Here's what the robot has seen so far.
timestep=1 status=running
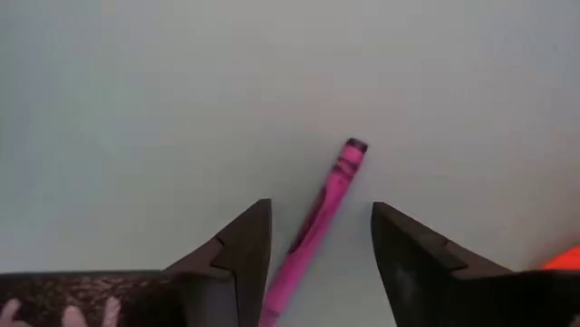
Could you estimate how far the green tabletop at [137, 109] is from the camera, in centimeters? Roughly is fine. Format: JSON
{"estimate_cm": 11}
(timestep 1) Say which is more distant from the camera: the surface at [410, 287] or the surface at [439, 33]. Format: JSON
{"estimate": "surface at [439, 33]"}
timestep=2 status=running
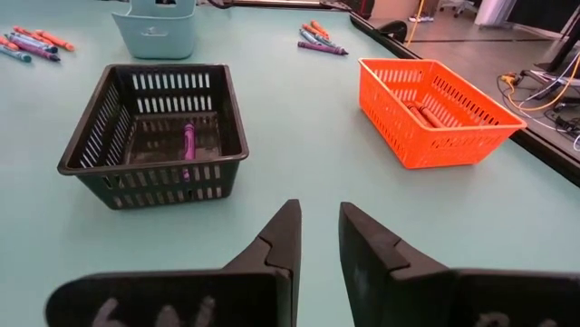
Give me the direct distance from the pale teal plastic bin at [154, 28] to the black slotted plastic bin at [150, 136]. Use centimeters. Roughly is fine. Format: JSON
{"estimate_cm": 19}
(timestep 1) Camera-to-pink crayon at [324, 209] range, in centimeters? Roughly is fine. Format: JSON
{"estimate_cm": 11}
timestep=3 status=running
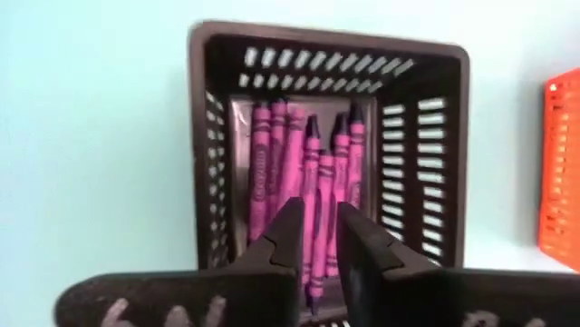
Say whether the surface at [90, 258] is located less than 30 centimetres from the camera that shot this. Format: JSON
{"estimate": true}
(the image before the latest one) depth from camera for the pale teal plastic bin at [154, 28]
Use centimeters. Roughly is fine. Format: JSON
{"estimate_cm": 39}
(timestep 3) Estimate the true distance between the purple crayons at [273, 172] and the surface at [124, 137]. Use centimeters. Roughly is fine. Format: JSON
{"estimate_cm": 7}
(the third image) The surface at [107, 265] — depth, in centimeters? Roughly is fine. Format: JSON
{"estimate_cm": 14}
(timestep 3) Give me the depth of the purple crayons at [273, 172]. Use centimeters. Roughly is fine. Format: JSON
{"estimate_cm": 14}
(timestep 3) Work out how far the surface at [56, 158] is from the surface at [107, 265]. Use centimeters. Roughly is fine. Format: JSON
{"estimate_cm": 6}
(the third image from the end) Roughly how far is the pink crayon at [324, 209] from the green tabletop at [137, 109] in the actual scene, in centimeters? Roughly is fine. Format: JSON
{"estimate_cm": 8}
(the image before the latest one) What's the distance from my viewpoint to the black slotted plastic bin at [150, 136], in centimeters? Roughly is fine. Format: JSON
{"estimate_cm": 28}
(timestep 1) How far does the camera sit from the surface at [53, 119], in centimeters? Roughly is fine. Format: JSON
{"estimate_cm": 11}
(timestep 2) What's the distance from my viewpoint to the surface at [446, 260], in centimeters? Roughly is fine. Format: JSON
{"estimate_cm": 22}
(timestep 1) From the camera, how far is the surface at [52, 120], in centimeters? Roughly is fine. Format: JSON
{"estimate_cm": 11}
